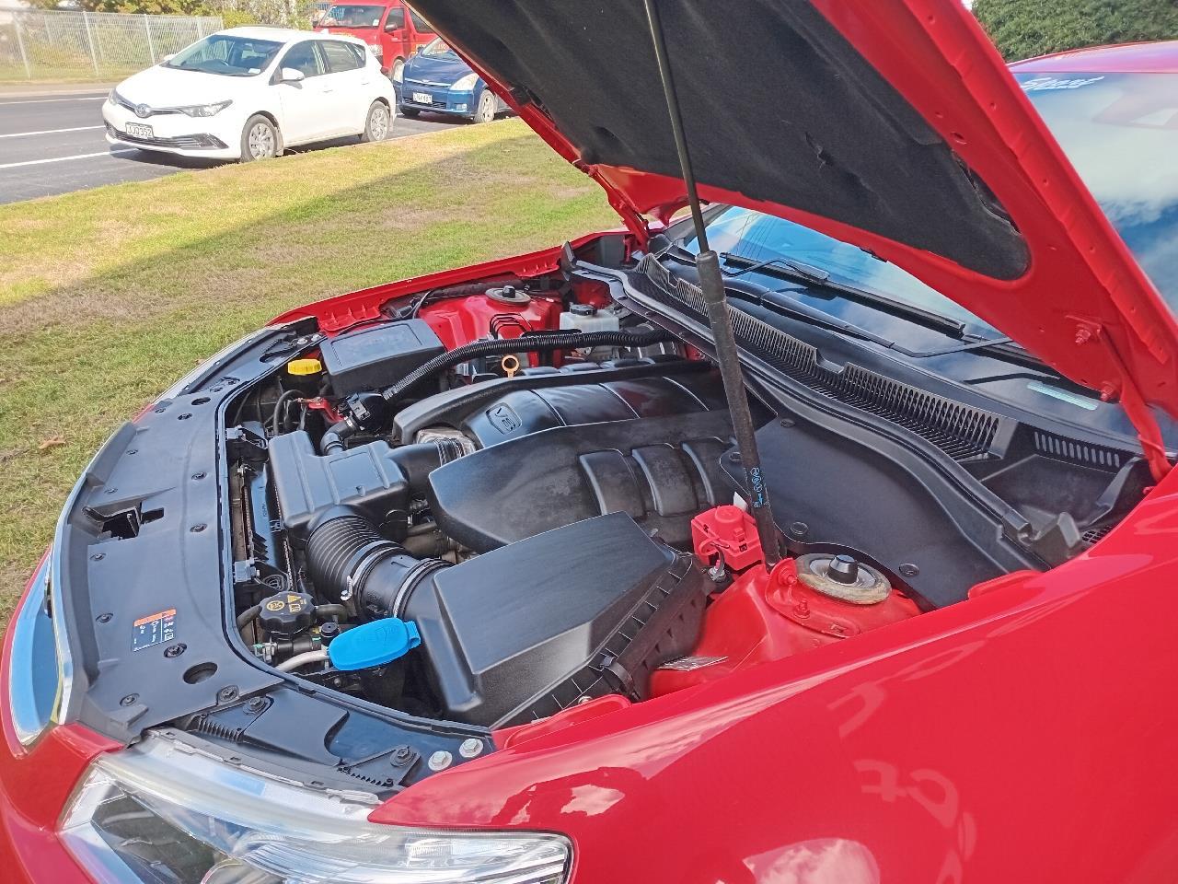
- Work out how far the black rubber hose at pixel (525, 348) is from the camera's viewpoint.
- 1.94 meters
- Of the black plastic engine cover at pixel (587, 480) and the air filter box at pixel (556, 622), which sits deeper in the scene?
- the black plastic engine cover
